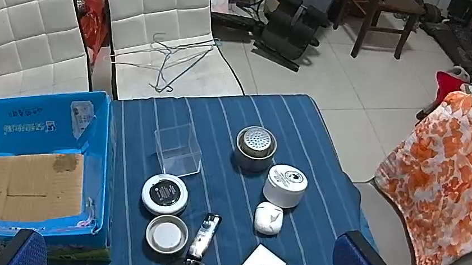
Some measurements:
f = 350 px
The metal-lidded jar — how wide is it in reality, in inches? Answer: I'd estimate 2.7in.
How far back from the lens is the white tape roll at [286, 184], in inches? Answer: Depth: 20.5in.
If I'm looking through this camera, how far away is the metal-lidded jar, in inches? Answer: The camera is 22.4in from the metal-lidded jar.
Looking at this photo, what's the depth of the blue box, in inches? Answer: It's about 22.5in away.
